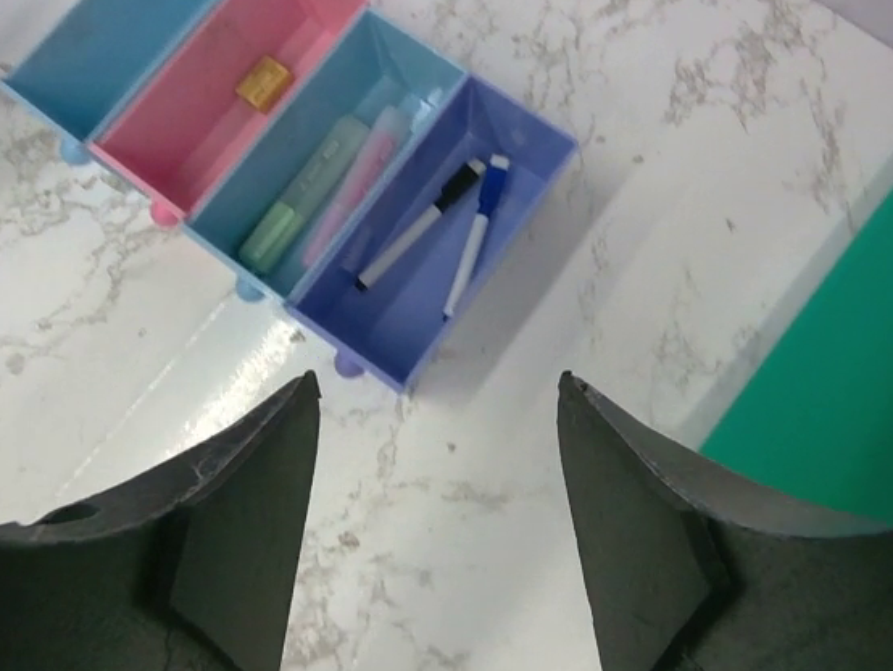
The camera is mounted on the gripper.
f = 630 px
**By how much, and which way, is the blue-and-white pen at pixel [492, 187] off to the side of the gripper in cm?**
Just about 3.3 cm right.

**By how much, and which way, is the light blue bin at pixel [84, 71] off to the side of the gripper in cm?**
Just about 22.8 cm left.

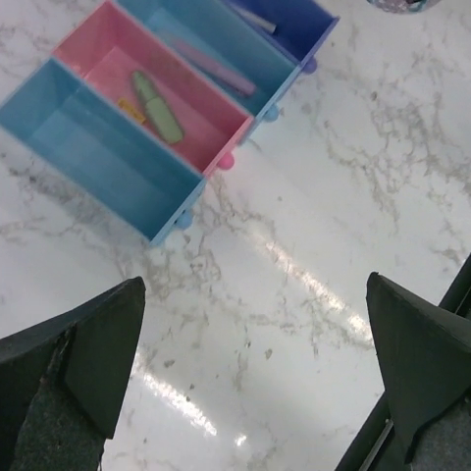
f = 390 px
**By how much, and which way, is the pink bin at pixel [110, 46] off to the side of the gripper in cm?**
Just about 15.1 cm left.

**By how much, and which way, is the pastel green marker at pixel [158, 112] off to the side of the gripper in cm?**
Just about 10.1 cm left.

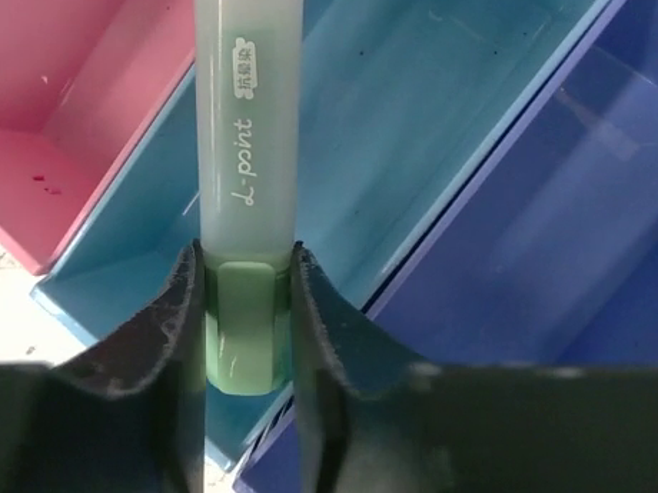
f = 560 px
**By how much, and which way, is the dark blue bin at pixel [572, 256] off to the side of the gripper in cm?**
Just about 11.0 cm right.

